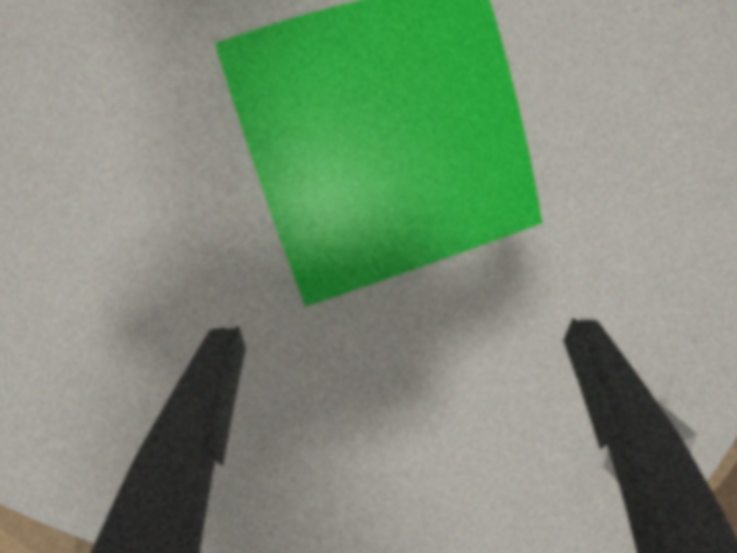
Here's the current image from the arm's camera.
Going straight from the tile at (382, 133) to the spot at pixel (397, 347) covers 70 millimetres.
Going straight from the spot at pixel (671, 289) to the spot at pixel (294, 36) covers 179 millimetres.
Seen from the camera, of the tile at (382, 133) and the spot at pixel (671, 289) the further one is the spot at pixel (671, 289).
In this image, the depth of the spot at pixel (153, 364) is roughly 141 millimetres.
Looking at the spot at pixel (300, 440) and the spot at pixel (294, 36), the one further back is the spot at pixel (300, 440).
